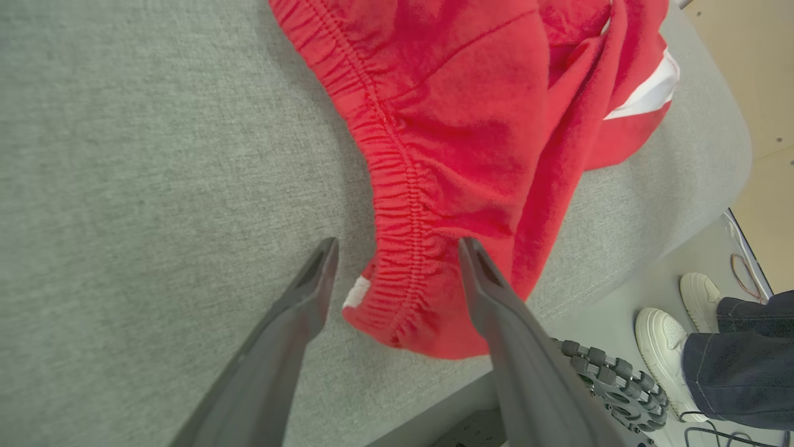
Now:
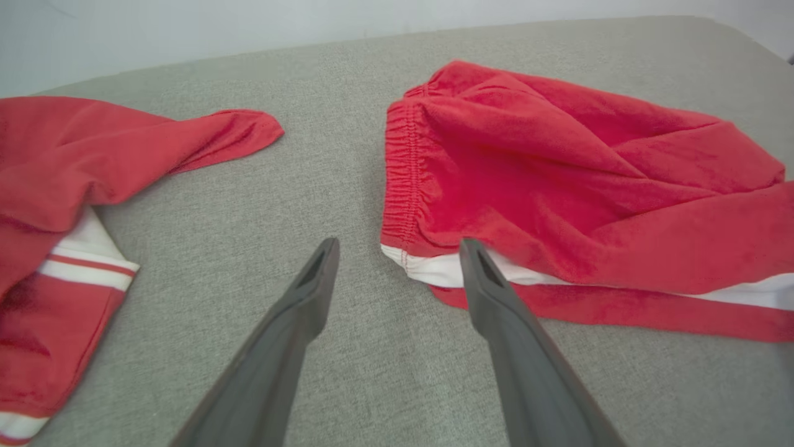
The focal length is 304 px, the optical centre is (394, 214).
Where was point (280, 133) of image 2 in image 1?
out of view
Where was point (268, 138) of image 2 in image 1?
out of view
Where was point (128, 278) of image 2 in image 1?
out of view
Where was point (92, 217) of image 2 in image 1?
out of view
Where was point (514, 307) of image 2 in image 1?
on the gripper
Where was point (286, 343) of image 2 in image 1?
on the gripper
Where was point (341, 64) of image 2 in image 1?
out of view
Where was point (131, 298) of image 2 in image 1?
out of view
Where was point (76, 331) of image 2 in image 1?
out of view
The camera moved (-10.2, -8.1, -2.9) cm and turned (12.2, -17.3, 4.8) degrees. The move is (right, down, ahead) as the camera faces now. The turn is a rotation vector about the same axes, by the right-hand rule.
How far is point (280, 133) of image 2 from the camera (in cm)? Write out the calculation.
In image 1: out of view, so can't triangulate
Depth by eye ≈ 21.3 cm
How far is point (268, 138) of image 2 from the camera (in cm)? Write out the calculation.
In image 1: out of view, so can't triangulate
Depth by eye ≈ 21.0 cm
